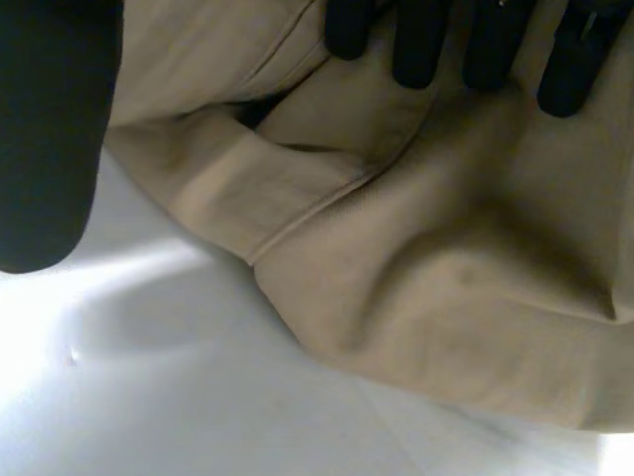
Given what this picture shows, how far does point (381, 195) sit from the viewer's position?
0.511 ft

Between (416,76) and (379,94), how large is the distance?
1.3cm

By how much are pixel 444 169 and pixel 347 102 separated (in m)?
0.04

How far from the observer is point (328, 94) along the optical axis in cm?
15.9

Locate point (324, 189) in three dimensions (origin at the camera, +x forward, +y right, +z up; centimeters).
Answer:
(15.9, 0.2, 1.5)

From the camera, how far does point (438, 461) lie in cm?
17.9

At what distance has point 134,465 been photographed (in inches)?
5.75

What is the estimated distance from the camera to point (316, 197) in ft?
0.52

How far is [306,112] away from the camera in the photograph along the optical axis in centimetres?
16.2

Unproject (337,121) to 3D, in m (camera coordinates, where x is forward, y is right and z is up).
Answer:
(0.160, 0.006, 0.036)

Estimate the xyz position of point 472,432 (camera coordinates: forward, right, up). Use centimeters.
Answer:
(19.0, 5.7, -7.1)

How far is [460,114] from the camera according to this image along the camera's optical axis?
0.15 meters

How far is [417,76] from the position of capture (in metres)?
0.15

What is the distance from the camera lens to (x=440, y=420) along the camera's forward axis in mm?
187

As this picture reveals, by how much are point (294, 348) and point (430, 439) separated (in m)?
0.06
